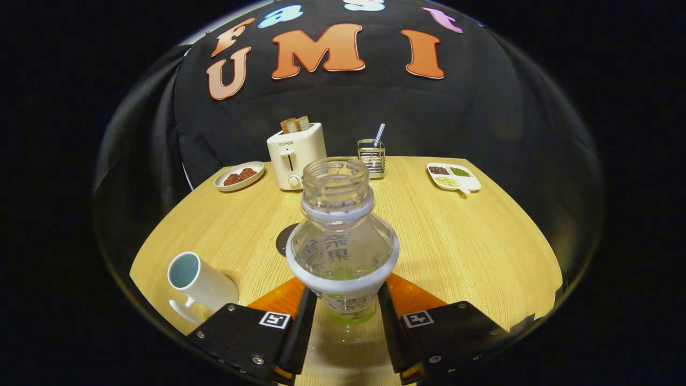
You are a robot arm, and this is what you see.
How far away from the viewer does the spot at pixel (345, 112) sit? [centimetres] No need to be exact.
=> 53 centimetres
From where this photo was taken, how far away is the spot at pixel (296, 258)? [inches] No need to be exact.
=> 3 inches
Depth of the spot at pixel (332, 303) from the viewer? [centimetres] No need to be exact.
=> 10 centimetres
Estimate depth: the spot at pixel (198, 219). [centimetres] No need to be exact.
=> 34 centimetres
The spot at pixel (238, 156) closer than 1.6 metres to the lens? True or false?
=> True
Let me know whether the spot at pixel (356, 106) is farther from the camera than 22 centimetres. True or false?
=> True
